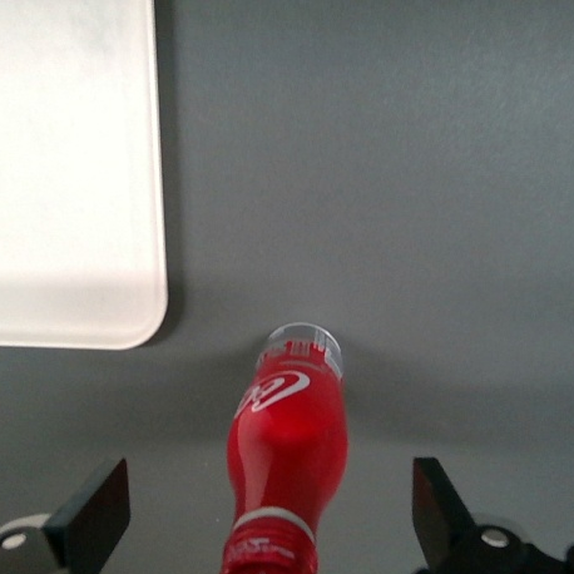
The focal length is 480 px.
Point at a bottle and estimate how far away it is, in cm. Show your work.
Pixel: (287, 439)
Edges: (229, 460), (344, 467)
Apparent size = √((344 − 229)² + (467 − 460)²) = 115 px
Physical size ≈ 4.5 cm
Depth = focal length × physical size ÷ apparent size = 480 × 4.5 ÷ 115 = 18.8 cm
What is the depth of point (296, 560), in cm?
13.4
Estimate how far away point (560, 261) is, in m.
0.290
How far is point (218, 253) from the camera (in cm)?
29.8
